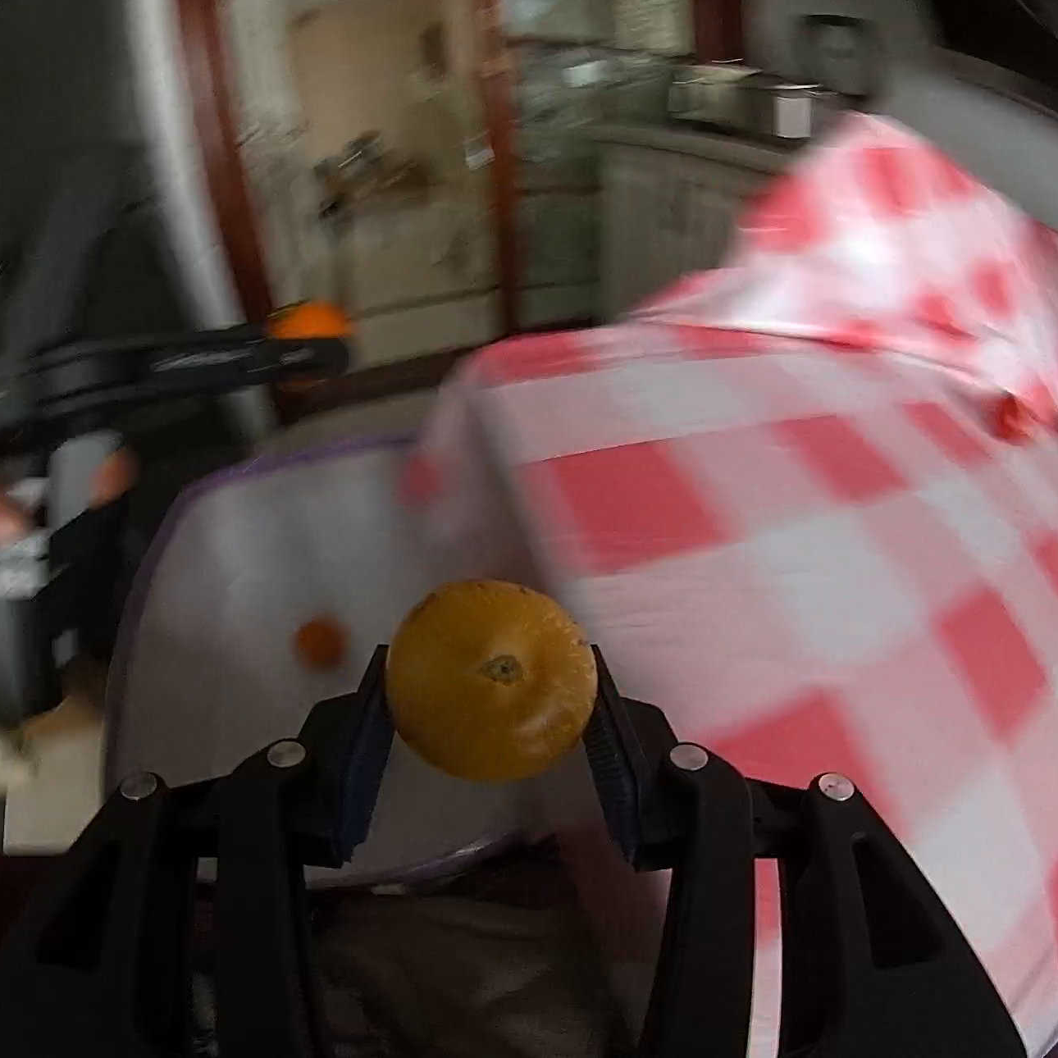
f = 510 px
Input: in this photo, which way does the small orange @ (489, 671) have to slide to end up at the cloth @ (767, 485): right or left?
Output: Right.
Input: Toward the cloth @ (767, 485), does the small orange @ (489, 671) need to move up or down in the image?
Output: Up.
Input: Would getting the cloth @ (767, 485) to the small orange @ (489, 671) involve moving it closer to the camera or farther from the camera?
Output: Closer.
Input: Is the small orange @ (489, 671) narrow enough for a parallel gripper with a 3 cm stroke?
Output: No.
